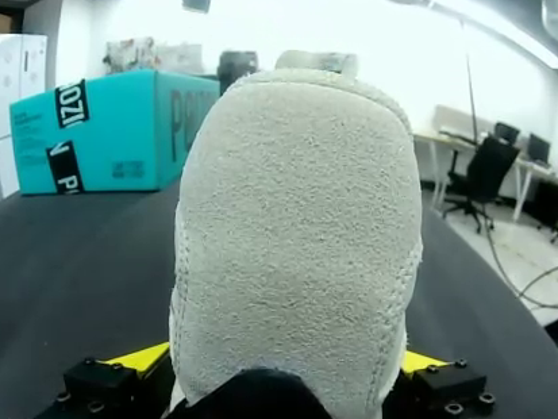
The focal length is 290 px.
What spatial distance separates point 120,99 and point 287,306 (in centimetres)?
34.4

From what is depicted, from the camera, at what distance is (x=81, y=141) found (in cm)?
31.0

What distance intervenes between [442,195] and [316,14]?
2.364 meters

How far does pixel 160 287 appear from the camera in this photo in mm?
174

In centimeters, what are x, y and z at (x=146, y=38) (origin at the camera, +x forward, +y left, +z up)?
(267.7, 153.4, 207.2)

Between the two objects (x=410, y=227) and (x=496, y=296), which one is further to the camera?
(x=496, y=296)

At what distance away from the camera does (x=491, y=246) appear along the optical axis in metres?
1.990

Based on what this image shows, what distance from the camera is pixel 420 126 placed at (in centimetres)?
302.1

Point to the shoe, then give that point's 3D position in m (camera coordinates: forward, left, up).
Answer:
(291, 235), at (0.059, -0.003, -0.005)

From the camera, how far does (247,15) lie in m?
2.564

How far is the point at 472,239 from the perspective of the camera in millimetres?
2072

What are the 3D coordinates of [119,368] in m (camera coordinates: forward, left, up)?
(0.065, 0.047, -0.045)

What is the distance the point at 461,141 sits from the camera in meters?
2.710

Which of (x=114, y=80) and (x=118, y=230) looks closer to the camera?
(x=118, y=230)

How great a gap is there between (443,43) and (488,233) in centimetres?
225.5

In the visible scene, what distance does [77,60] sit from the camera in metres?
2.506

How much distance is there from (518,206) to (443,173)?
124.9 cm

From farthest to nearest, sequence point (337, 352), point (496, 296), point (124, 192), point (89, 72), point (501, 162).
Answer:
point (89, 72) → point (501, 162) → point (124, 192) → point (496, 296) → point (337, 352)
